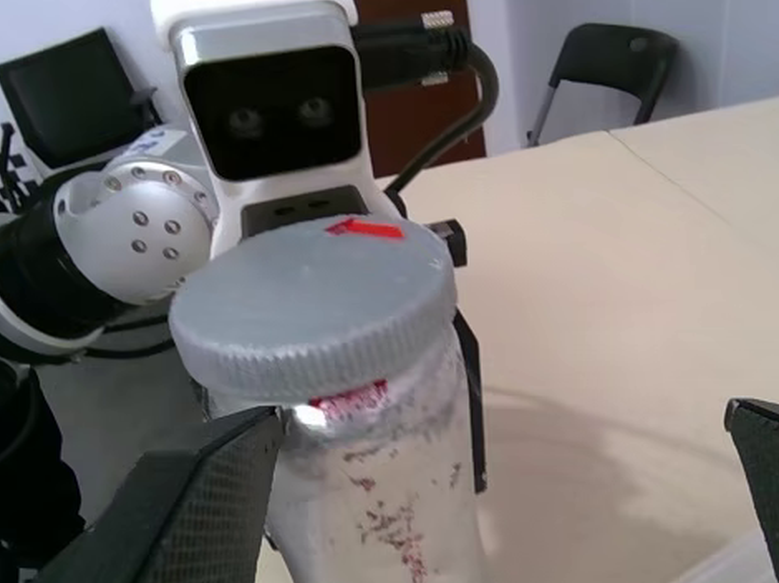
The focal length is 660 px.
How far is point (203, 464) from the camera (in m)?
0.073
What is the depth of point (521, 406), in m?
0.349
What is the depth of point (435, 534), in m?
0.125
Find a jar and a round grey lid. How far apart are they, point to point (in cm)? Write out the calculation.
Jar: at (373, 525), depth ≈ 11.8 cm
Round grey lid: at (325, 307), depth ≈ 10.6 cm
Difference across the image ≈ 3.9 cm
Depth difference = 11.8 - 10.6 = 1.2 cm
Distance = √(difference across the image² + depth difference²) = √(3.9² + 1.2²) = 4.1 cm
